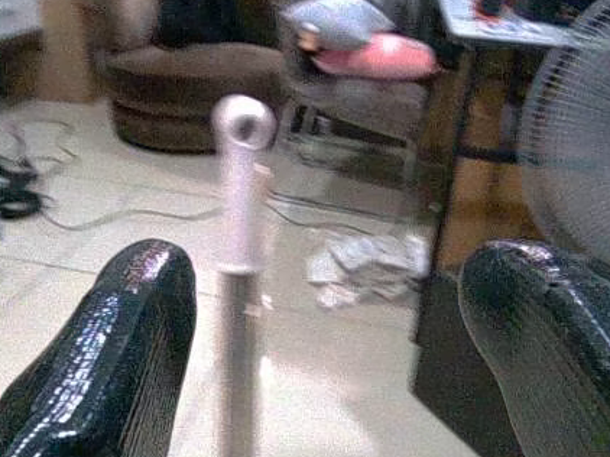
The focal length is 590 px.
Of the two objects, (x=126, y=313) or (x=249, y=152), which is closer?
(x=126, y=313)

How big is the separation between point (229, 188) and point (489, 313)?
10.03 inches

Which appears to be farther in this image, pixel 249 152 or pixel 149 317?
pixel 249 152

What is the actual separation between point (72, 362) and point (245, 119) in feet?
0.875

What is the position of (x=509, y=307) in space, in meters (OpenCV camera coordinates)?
(0.030, 0.012, 0.087)

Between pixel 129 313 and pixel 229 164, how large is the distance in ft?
0.861

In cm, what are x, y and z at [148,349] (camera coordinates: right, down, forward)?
(-1.9, 1.5, 7.1)

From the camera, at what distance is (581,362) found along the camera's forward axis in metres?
0.069

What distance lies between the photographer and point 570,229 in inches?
34.37

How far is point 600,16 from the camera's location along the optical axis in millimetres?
785

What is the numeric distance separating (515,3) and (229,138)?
1.088 m

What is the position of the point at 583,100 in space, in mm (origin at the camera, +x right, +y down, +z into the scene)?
(386, -177, 823)

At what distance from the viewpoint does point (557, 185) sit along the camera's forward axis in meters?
0.859

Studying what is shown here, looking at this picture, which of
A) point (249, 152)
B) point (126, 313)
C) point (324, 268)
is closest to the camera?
point (126, 313)

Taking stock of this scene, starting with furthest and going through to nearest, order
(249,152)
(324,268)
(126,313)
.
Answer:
1. (324,268)
2. (249,152)
3. (126,313)

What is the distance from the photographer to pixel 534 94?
0.822 metres

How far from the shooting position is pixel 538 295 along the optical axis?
0.266 feet

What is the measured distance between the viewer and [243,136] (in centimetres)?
32.5

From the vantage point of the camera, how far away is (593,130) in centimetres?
82.9

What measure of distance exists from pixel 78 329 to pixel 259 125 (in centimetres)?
26.4

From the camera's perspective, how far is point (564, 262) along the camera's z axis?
3.42 inches

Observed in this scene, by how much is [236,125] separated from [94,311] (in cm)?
25.6
